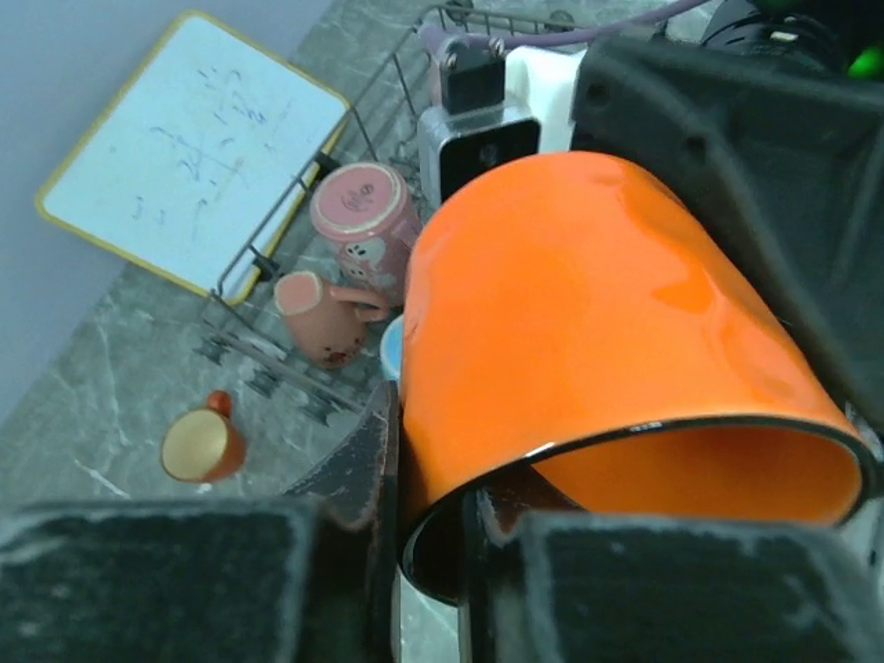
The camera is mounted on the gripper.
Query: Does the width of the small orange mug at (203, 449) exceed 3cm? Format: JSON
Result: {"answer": true}
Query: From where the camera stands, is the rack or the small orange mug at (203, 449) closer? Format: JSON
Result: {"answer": "small orange mug"}
